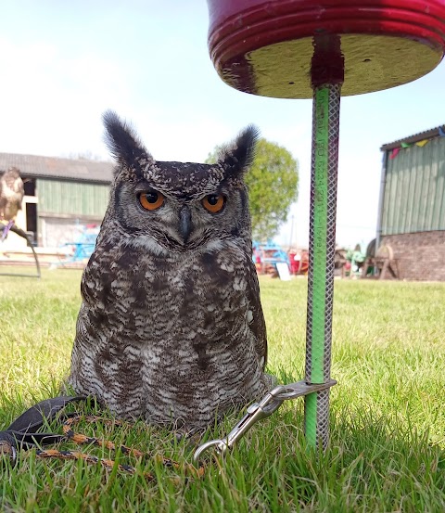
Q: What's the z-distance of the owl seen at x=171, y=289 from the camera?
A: 78.1 centimeters
